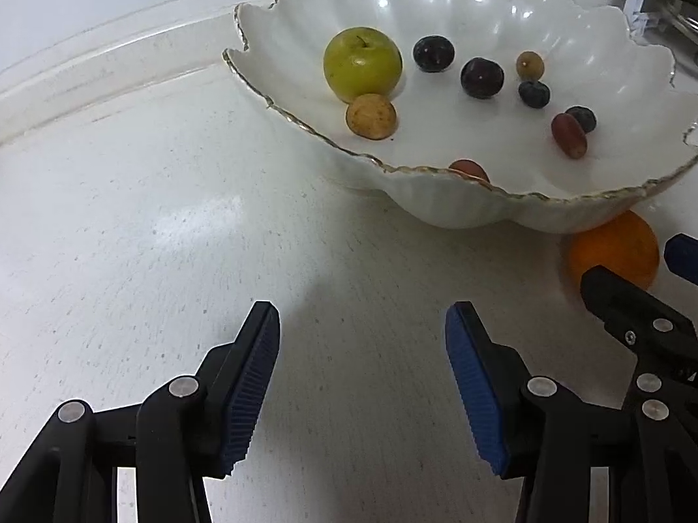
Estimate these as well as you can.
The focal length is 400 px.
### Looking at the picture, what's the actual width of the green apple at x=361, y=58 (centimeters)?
About 4.6 cm.

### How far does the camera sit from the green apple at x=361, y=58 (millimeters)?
About 218 mm.

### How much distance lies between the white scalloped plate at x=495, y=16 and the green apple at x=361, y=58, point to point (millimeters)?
About 157 mm.

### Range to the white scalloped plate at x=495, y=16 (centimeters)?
About 29.8 cm.

